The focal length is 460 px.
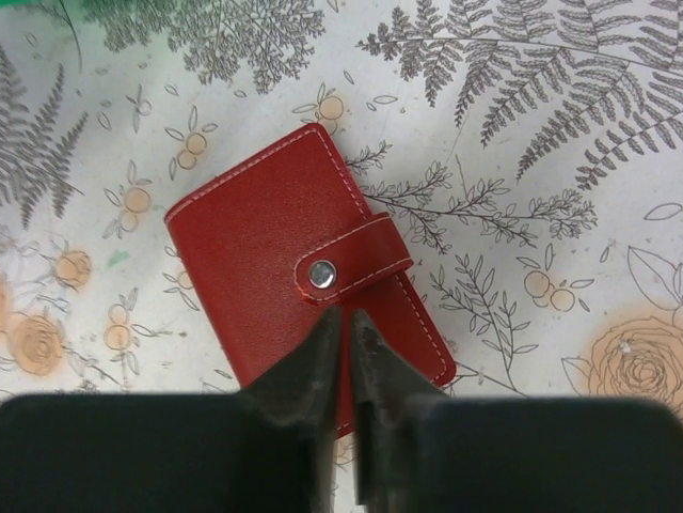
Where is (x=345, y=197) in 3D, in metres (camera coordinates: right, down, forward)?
(0.001, -0.021, 0.165)

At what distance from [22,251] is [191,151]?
0.316 ft

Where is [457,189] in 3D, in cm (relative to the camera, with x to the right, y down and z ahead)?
(4.4, -2.5, 17.6)

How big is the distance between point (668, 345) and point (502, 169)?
84 mm

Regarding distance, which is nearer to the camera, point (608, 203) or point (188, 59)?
point (608, 203)

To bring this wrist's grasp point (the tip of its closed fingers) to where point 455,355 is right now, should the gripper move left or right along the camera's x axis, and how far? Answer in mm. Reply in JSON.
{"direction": "right", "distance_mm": 42}

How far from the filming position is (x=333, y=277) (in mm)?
159

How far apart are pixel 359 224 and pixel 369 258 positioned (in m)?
0.013

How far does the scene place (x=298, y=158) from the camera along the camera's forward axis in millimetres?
168

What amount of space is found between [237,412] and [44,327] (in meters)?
0.221

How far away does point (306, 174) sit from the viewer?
0.167 meters

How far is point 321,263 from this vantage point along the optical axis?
15.9 cm

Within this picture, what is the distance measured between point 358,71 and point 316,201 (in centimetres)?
6.1

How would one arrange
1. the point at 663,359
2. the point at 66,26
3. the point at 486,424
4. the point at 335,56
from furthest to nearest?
the point at 66,26 > the point at 335,56 > the point at 663,359 > the point at 486,424

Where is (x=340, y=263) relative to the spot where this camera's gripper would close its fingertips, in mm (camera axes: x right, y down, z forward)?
(-1, -18, 10)

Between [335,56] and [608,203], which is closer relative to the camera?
[608,203]

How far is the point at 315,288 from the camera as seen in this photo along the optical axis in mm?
160

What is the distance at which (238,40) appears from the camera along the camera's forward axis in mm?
198

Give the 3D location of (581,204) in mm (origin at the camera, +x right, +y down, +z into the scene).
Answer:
(87, -19, 166)

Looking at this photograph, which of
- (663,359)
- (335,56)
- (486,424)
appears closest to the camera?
(486,424)

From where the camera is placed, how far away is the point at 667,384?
157mm

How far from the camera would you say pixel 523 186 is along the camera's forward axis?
170 mm

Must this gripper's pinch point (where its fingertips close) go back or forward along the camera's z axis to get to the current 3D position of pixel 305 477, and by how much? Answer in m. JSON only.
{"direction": "back", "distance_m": 0.095}

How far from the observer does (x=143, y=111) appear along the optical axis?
20.6 centimetres

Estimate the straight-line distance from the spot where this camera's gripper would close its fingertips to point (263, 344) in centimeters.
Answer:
3.7

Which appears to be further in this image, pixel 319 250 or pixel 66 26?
pixel 66 26

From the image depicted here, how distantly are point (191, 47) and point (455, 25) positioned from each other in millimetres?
113
